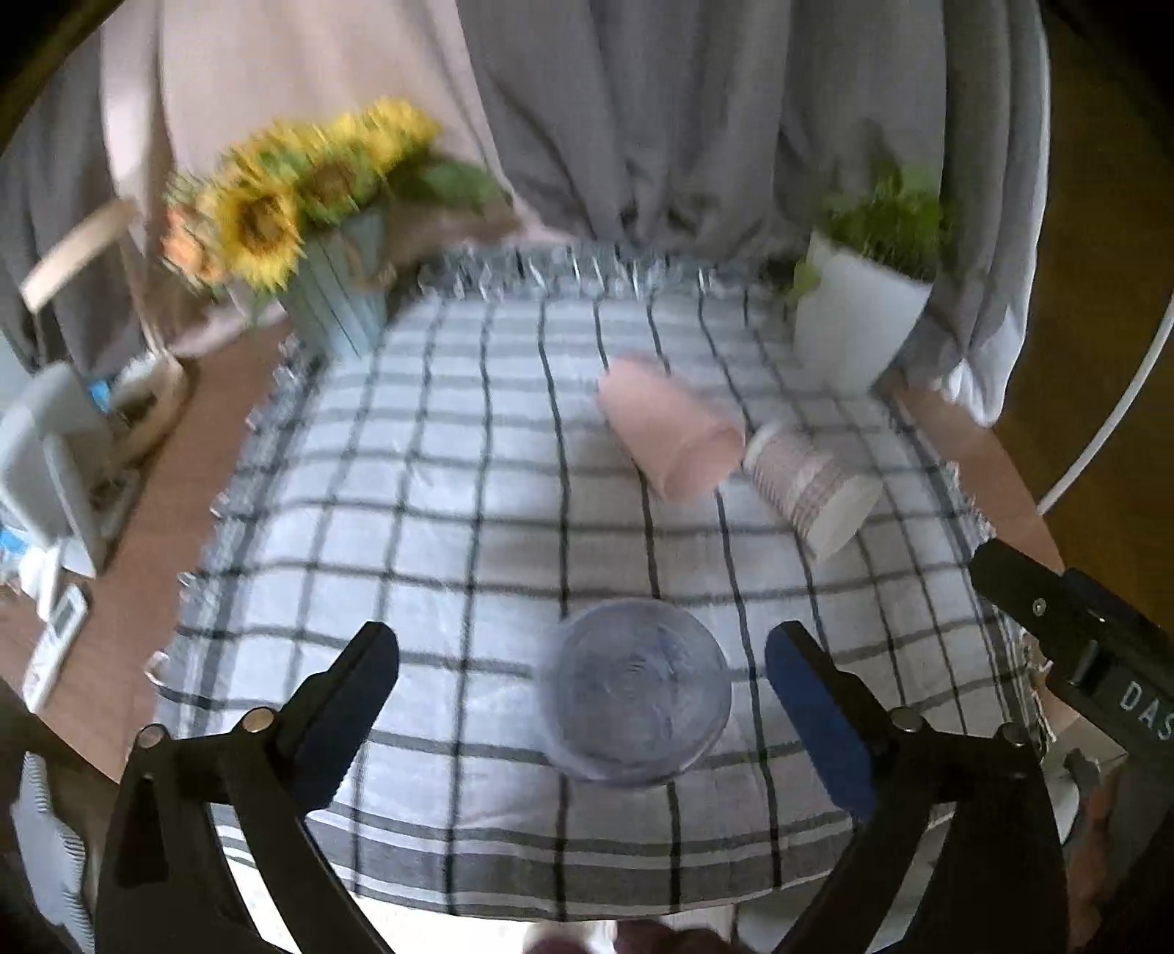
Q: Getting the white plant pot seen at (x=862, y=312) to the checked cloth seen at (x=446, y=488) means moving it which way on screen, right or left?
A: left
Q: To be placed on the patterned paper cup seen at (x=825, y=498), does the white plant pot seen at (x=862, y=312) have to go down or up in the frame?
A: down
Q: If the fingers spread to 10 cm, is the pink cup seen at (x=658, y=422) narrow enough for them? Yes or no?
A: Yes
